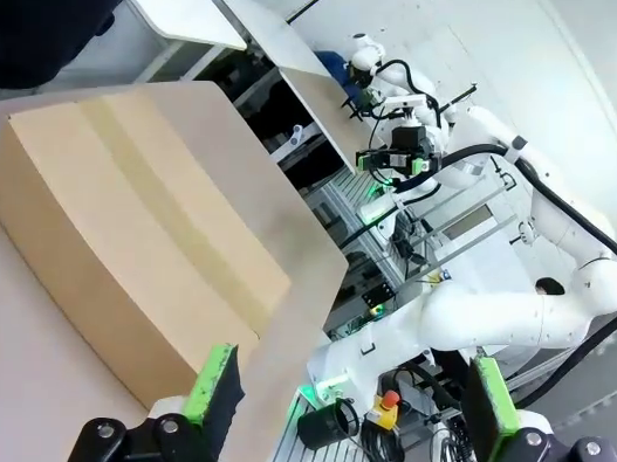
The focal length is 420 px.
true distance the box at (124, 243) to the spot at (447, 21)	308.7cm
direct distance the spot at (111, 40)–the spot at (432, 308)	207.7cm
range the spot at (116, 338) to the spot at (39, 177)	17.3cm
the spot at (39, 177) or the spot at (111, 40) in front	The spot at (39, 177)
